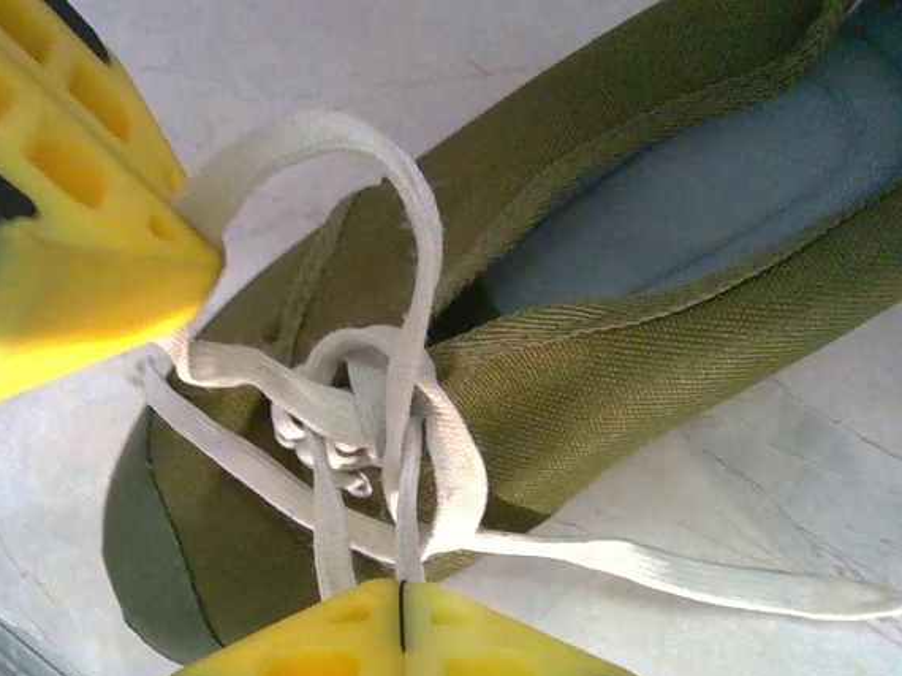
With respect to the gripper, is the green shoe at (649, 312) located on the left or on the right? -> Right, as far as I can tell.
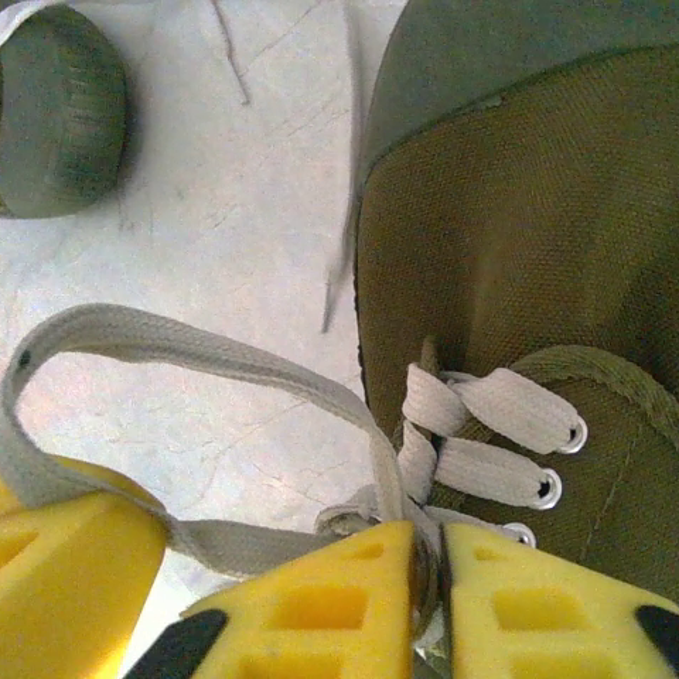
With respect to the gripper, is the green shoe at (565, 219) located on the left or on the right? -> Right, as far as I can tell.
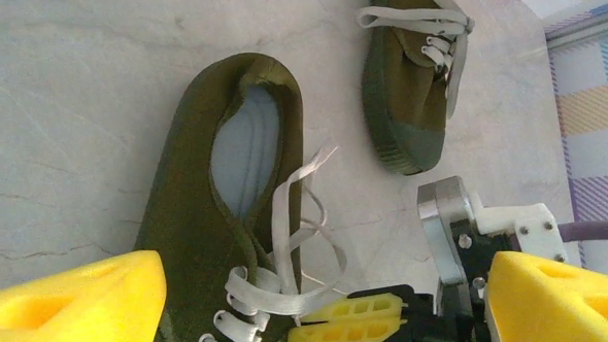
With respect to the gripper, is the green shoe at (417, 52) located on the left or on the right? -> Right, as far as I can tell.
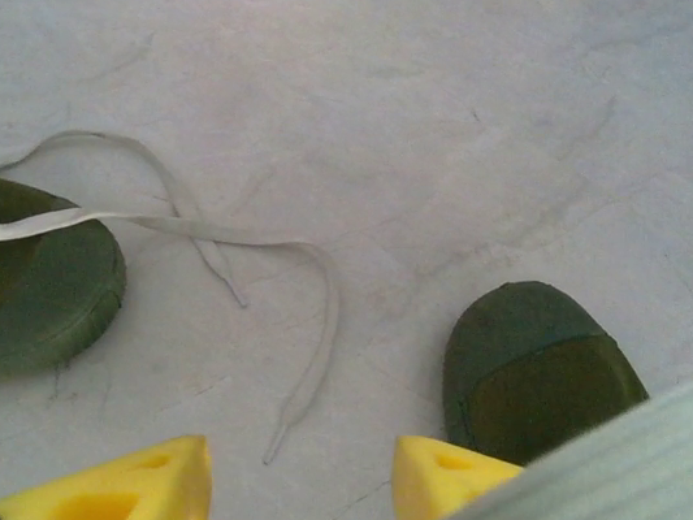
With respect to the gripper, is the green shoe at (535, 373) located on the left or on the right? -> Right, as far as I can tell.
